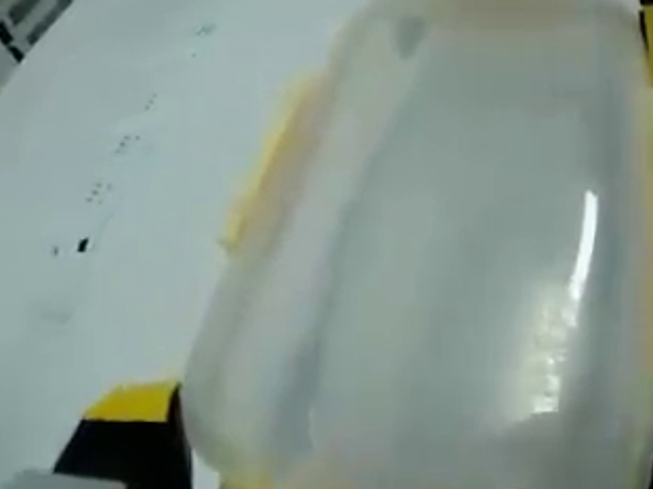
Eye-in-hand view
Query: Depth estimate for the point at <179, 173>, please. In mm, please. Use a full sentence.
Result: The distance from the camera to the point at <179, 173> is 266 millimetres.
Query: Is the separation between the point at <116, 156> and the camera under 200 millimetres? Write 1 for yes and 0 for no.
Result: 0
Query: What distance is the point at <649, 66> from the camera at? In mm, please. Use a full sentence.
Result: The distance between the lens and the point at <649, 66> is 108 millimetres.
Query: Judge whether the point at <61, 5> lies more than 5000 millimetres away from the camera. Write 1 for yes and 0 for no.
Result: 0
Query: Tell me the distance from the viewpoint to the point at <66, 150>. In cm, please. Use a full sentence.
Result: The estimated depth of the point at <66, 150> from the camera is 35.6 centimetres.
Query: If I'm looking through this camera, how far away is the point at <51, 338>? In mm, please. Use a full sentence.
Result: The distance from the camera to the point at <51, 338> is 248 millimetres.
